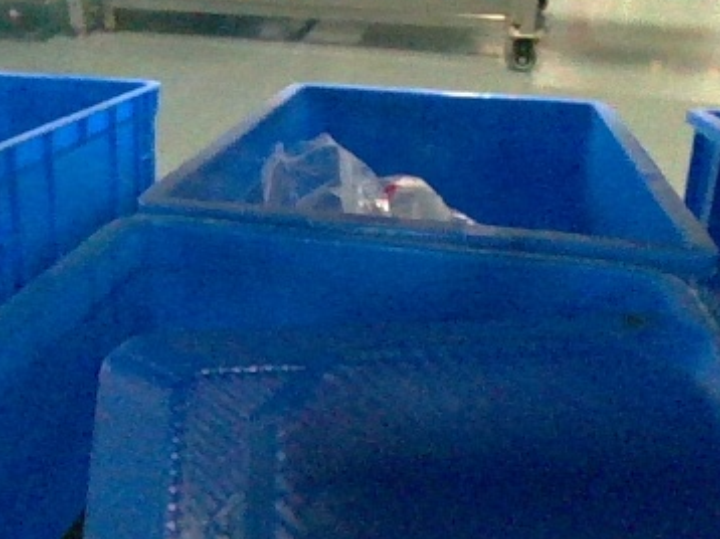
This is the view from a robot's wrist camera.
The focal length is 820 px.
What's the length of the vector from point (x=236, y=304) to point (x=429, y=304)? Give it in mm.

116 millimetres or so.

What's the length of the vector from point (x=246, y=184) to point (x=473, y=274)? Give it in mm.

299 millimetres or so.

What's the length of the vector from point (x=131, y=248) to point (x=45, y=91)? Give it in mm.

595 millimetres or so.

Estimate depth: point (x=31, y=346). Give it in mm.

Approximately 371 millimetres.

Tell me the distance from the viewpoint to point (x=473, y=274). Give it in mm.

468 millimetres from the camera.

